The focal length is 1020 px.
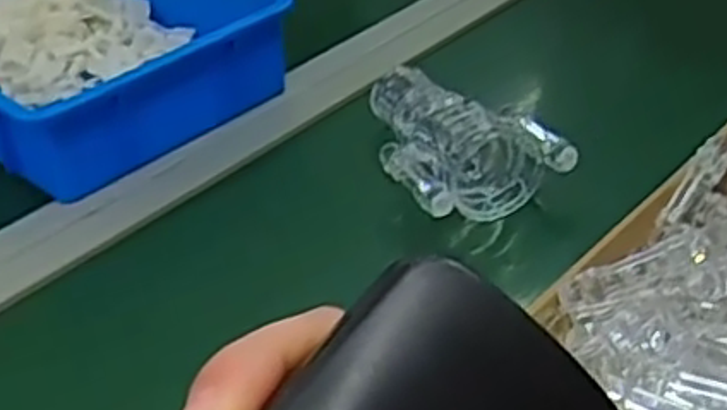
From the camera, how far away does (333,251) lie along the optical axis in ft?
2.87

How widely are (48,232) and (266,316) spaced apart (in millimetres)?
187

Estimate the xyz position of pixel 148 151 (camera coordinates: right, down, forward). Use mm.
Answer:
(-183, -45, 886)

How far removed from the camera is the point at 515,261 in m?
0.83

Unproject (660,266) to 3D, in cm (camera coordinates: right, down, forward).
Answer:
(18.6, 3.9, 63.0)

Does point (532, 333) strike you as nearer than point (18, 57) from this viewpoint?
Yes

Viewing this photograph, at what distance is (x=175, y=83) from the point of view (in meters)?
0.88

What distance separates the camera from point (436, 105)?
0.84m

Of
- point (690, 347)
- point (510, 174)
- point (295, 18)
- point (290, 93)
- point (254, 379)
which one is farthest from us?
point (295, 18)

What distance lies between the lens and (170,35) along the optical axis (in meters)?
1.05

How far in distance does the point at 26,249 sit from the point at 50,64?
255mm

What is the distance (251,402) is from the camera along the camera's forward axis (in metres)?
0.16

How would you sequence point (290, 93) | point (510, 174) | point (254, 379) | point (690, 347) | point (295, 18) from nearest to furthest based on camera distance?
point (254, 379) → point (690, 347) → point (510, 174) → point (290, 93) → point (295, 18)

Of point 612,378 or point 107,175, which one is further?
point 107,175

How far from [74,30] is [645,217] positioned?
626 millimetres

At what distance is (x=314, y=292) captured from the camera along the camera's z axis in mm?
856

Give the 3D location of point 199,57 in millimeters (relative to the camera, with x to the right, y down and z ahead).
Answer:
(-140, -126, 891)

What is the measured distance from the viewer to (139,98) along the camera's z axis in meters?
0.85

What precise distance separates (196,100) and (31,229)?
0.18 meters

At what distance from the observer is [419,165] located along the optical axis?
798 mm

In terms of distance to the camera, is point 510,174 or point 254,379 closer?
point 254,379

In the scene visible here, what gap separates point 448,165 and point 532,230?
0.302 feet

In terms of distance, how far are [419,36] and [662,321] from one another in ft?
1.82
